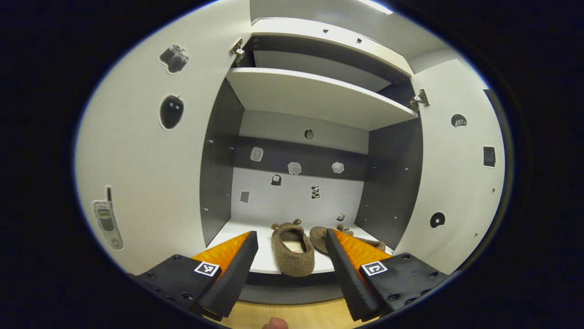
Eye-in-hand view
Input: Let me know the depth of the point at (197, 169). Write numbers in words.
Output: Nineteen centimetres
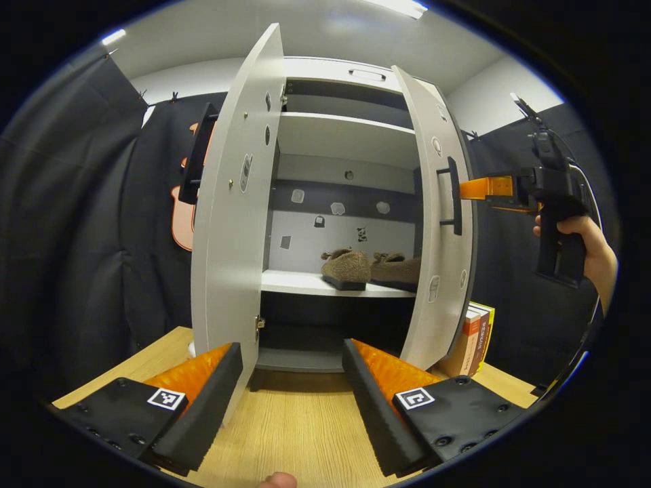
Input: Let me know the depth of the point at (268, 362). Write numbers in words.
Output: Forty-one centimetres
